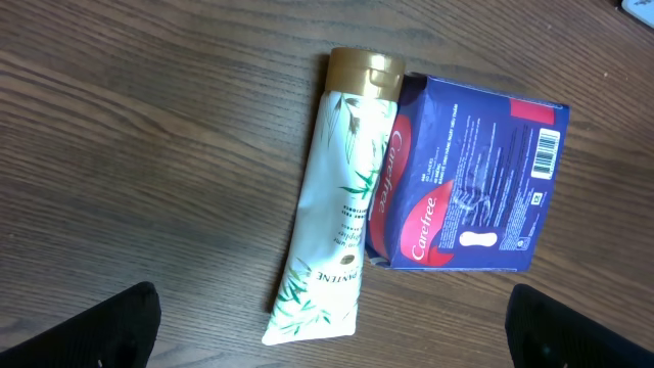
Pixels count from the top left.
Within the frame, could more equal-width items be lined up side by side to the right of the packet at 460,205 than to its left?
no
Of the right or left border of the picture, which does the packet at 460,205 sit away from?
left
